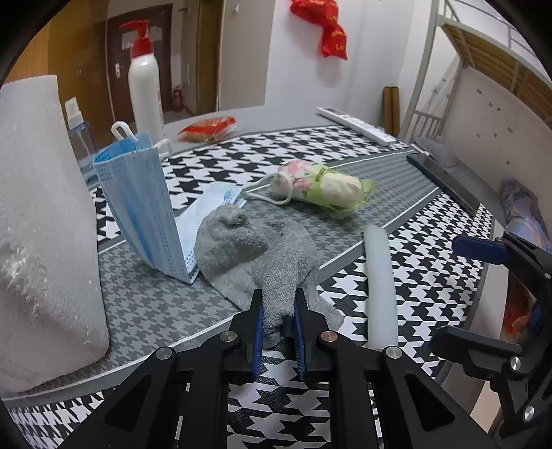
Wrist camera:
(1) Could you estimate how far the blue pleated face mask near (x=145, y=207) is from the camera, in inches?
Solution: 3.7 inches
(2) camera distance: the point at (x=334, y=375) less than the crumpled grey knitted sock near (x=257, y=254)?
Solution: yep
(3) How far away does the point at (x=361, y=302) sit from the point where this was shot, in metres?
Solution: 0.137 metres
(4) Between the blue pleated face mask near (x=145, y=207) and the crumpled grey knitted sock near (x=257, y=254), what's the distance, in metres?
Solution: 0.072 metres
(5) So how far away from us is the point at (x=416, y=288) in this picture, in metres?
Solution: 0.147 metres
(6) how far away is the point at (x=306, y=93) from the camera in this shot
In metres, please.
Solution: 1.219 metres
